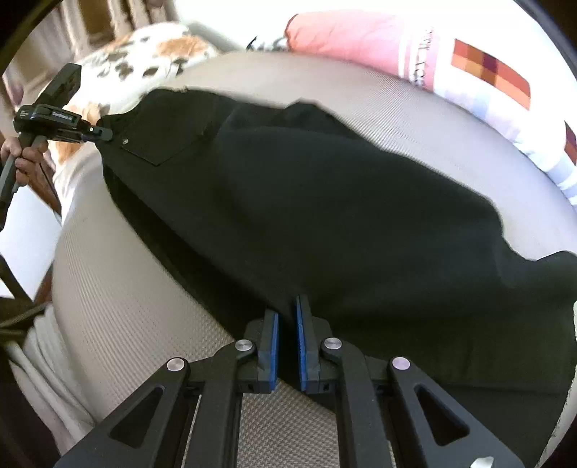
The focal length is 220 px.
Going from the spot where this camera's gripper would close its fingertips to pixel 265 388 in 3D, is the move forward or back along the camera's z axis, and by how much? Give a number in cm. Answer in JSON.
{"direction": "back", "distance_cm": 7.0}

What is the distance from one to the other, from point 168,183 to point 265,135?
0.090 m

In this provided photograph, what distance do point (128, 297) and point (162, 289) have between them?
40 millimetres

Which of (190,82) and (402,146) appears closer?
(402,146)

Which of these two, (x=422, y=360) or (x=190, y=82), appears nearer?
(x=422, y=360)

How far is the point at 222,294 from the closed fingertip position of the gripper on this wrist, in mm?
42

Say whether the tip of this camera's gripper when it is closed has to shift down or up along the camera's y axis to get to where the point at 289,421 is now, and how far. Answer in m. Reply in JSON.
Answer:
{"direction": "down", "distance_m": 0.074}

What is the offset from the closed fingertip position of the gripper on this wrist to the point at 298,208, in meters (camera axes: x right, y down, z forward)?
(0.006, -0.060, 0.011)

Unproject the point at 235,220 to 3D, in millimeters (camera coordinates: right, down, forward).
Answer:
(-33, -16, 141)

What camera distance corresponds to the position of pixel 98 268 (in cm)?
16.9

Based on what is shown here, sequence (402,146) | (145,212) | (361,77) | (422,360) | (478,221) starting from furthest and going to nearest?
(361,77), (402,146), (145,212), (478,221), (422,360)

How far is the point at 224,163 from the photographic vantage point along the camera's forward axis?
0.164 meters

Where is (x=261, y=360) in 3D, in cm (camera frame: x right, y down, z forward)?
(-0.9, 3.9, 6.7)

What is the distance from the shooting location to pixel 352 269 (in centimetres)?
12.1

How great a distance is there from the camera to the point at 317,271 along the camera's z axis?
0.123 m

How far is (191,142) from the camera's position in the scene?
7.33 inches

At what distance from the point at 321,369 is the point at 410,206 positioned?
0.391ft

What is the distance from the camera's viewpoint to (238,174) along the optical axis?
0.514ft

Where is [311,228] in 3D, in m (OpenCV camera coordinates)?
(0.014, -0.010, 0.134)

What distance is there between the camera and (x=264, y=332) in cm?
8.1

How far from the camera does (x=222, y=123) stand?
0.190 meters

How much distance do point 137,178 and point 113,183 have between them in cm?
8.0

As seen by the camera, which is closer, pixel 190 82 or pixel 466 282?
pixel 466 282

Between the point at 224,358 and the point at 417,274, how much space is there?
4.27 inches

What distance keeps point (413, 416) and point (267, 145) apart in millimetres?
184

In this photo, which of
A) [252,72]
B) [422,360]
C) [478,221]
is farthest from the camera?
[252,72]

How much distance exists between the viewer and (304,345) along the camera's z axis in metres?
0.073
